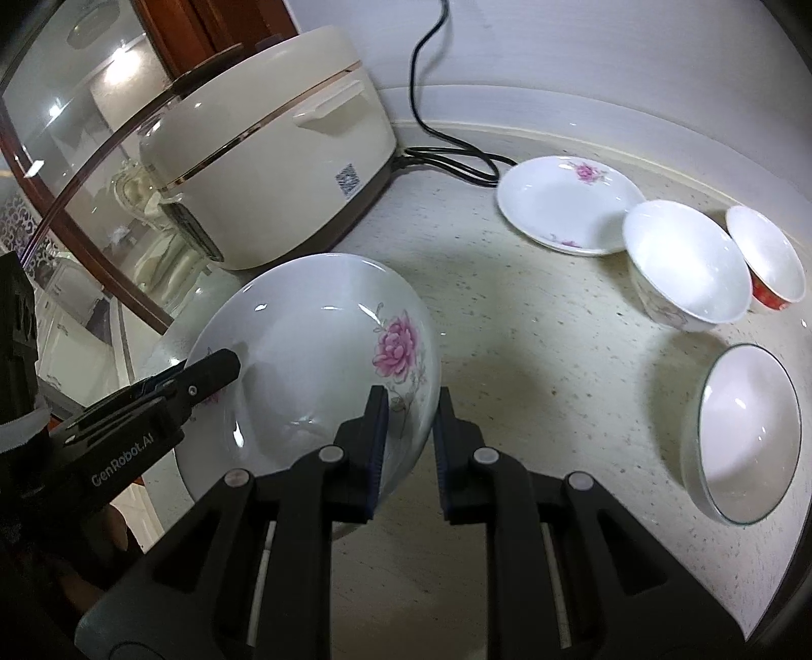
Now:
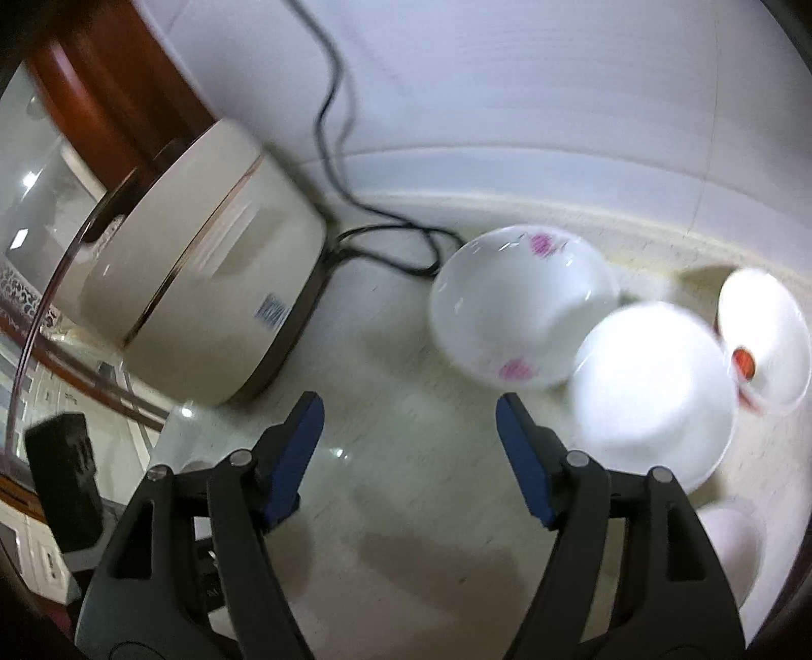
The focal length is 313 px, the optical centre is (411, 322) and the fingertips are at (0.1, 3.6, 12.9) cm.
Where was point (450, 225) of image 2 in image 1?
[507, 151]
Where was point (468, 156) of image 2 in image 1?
[533, 97]
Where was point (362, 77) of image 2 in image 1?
[460, 21]
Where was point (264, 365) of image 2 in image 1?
[328, 228]
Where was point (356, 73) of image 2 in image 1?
[456, 17]
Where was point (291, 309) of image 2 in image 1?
[362, 188]
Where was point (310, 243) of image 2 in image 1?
[386, 142]
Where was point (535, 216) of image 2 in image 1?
[581, 150]
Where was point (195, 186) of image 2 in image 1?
[295, 65]
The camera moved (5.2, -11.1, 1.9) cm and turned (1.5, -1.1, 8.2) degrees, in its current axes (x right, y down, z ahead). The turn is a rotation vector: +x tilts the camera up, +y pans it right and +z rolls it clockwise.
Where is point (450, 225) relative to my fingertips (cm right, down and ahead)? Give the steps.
Match in image 1: (507, 151)
Lens distortion: too large to triangulate
Estimated depth ≈ 30.7 cm
Right of the camera ≈ 4.0 cm
Down from the camera ≈ -10.0 cm
From the fingertips = (right, down, depth) − fingertips = (4.0, -10.0, 30.7) − (0.1, 3.6, 12.9) = (3.9, -13.6, 17.8) cm
Between the fingers? no
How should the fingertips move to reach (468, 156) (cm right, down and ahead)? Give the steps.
Match in image 1: (533, 97)
Lens distortion: too large to triangulate
Estimated depth ≈ 23.1 cm
Right of the camera ≈ 4.7 cm
Down from the camera ≈ -13.8 cm
From the fingertips = (right, down, depth) − fingertips = (4.7, -13.8, 23.1) − (0.1, 3.6, 12.9) = (4.6, -17.4, 10.2) cm
Between the fingers? no
